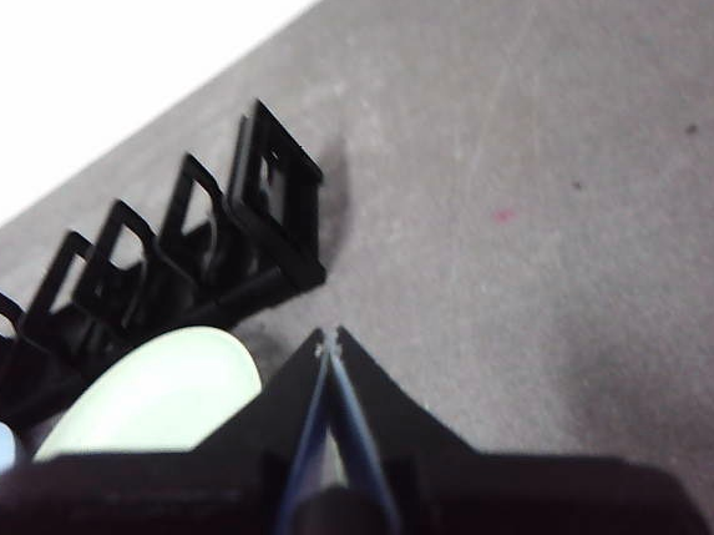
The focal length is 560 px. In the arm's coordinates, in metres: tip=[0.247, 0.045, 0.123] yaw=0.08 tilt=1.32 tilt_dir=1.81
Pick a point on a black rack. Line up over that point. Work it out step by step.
Black rack: pixel (28, 372)
Spot straight below the gripper: (509, 530)
Offset right in the picture ≈ -0.369 m
Offset up in the picture ≈ 0.215 m
Picture right, in the arm's axes = (cos(yaw), sin(yaw)) = (cos(0.08), sin(0.08)) = (0.997, 0.080)
Picture up, in the arm's axes = (-sin(yaw), cos(yaw)) = (-0.080, 0.997)
Move = offset right × picture right + offset up × picture up = -0.369 × (0.997, 0.080) + 0.215 × (-0.080, 0.997) = (-0.385, 0.185) m
Goal = tip + move = (0.247, 0.045) + (-0.385, 0.185) = (-0.138, 0.230) m
Distance to move = √((-0.385)² + 0.185²) = 0.427 m
Lined up before the move (within 0.02 m)? 0.427 ≥ 0.02, so no
